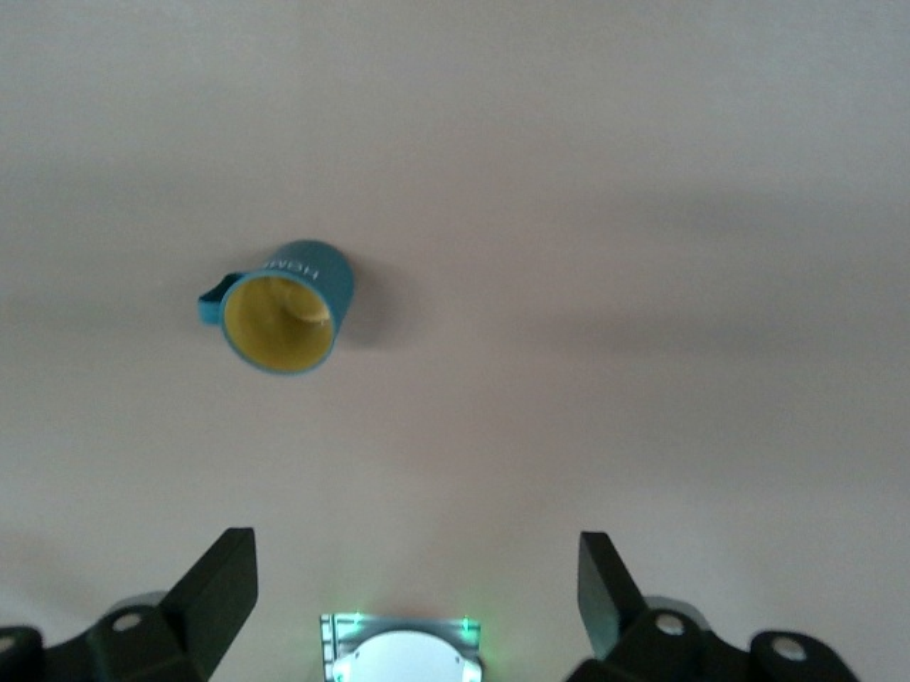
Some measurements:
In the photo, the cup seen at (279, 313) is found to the left of the gripper.
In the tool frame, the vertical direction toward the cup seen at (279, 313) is up.
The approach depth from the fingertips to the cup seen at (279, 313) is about 32.0 cm.
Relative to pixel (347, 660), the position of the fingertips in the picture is higher.
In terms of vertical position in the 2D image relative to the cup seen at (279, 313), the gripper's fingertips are further down.
